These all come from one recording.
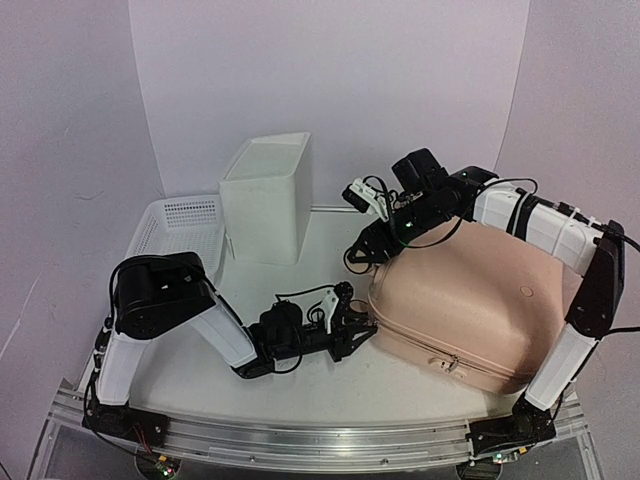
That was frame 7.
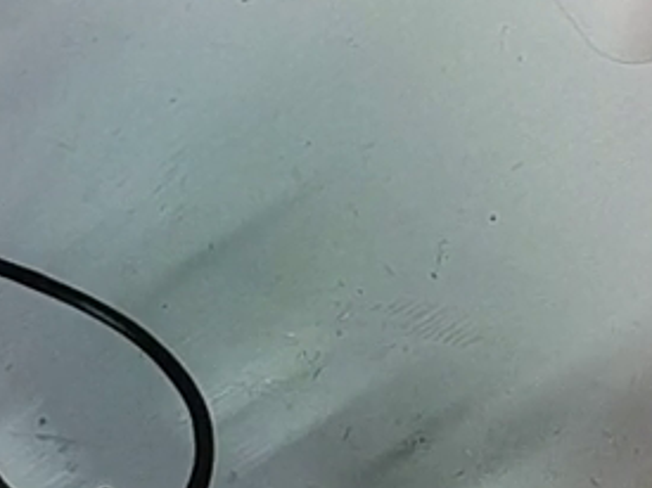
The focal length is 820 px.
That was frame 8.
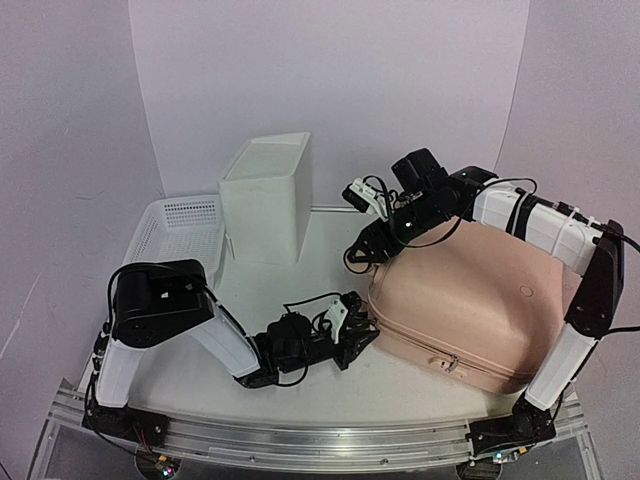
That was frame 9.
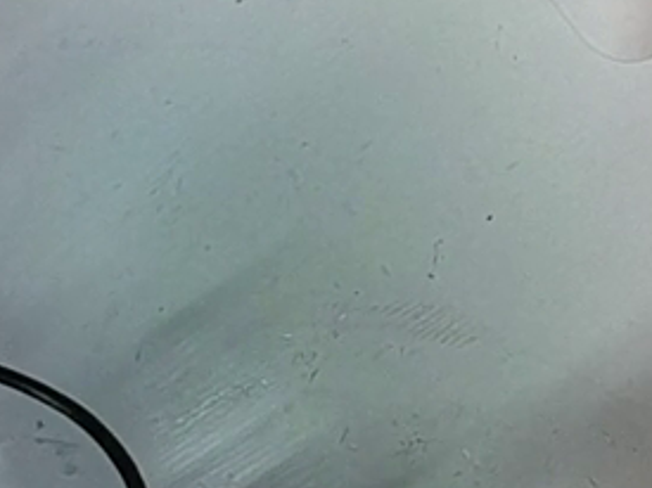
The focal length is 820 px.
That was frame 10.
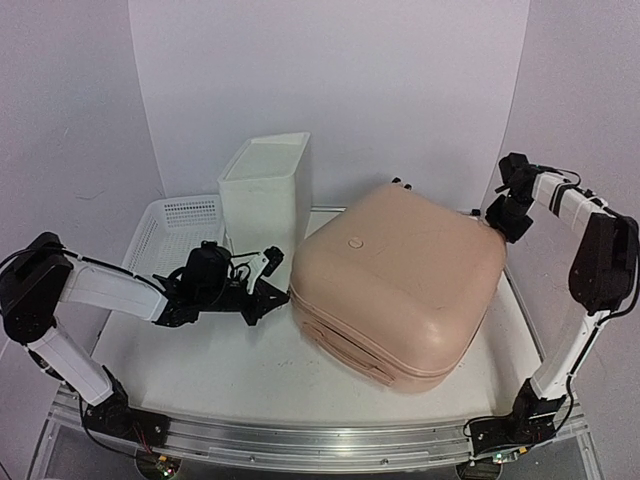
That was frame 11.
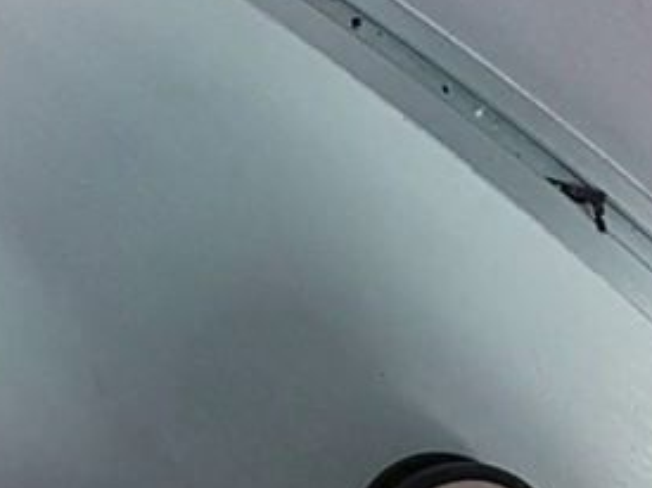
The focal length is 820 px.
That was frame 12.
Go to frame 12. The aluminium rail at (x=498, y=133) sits 27.7 centimetres from the camera.
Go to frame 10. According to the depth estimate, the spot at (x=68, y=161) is 39.2 centimetres from the camera.
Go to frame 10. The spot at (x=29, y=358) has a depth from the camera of 36.1 centimetres.
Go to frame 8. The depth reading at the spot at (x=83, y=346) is 35.7 centimetres.
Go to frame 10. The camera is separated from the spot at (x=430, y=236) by 33.8 centimetres.
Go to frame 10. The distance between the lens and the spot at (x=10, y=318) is 37.0 centimetres.
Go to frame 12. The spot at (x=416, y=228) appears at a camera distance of 26.5 centimetres.
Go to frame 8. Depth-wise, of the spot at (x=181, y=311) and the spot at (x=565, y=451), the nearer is the spot at (x=565, y=451).
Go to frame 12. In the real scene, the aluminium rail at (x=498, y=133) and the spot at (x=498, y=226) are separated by 3.6 centimetres, point to point.
